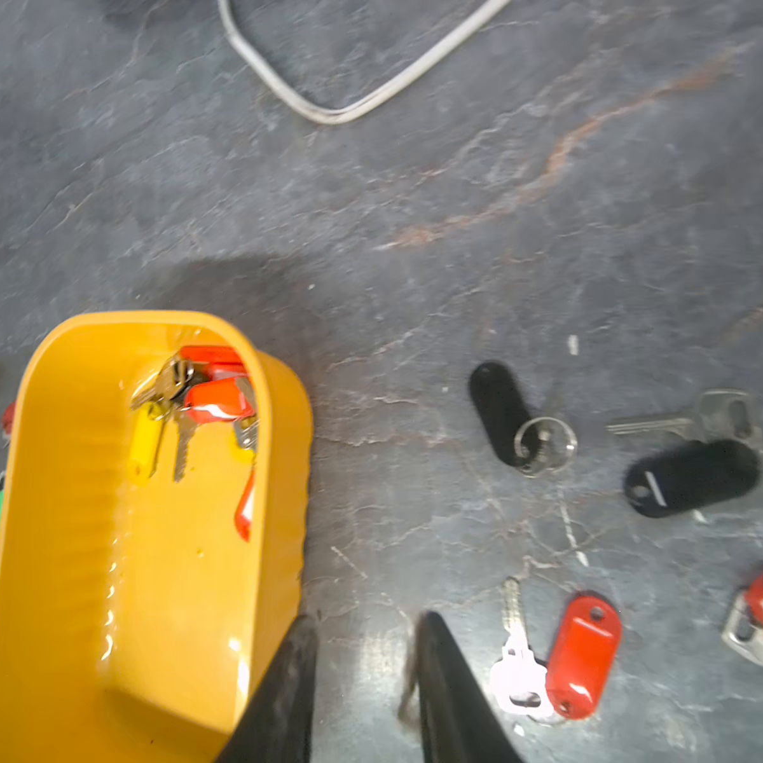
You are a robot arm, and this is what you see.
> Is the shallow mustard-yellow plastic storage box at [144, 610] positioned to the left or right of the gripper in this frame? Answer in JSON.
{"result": "left"}
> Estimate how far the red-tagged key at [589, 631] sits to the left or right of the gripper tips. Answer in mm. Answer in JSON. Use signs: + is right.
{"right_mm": 95}
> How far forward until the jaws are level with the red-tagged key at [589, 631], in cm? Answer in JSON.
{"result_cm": 5.8}
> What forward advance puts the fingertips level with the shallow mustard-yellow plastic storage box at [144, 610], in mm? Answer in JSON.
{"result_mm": 117}
